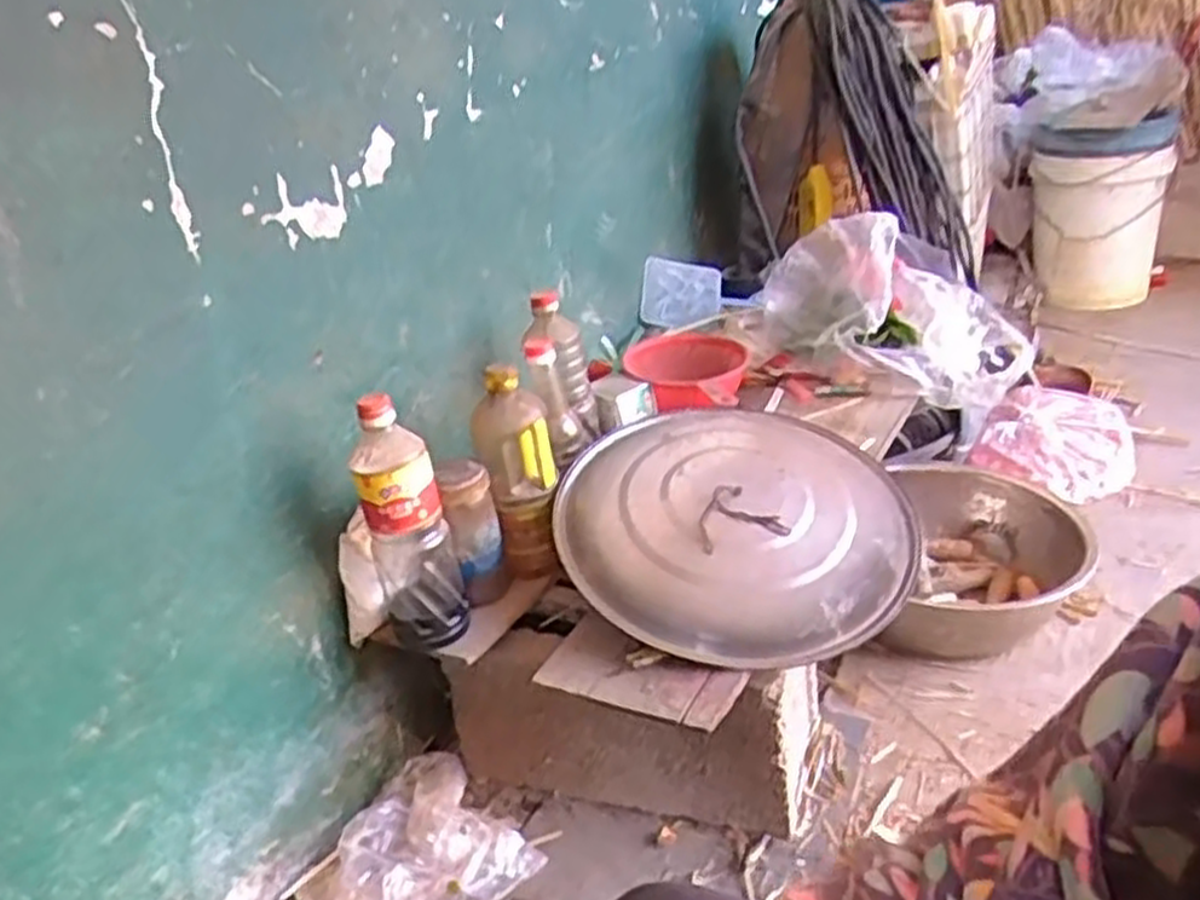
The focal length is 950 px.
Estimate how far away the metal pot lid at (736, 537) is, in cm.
99.0
